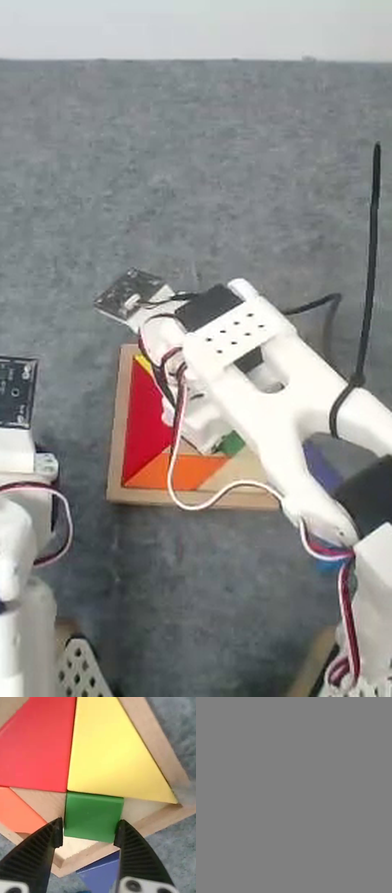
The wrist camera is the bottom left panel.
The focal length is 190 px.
[INFO] width (the green square seen at (93, 813)) (centimetres): 3.5
[INFO] distance from the wooden tray seen at (154, 742) to the yellow triangle seen at (112, 750) (centimetres): 2.3
[INFO] measured depth of the green square seen at (93, 813) (centimetres): 11.8
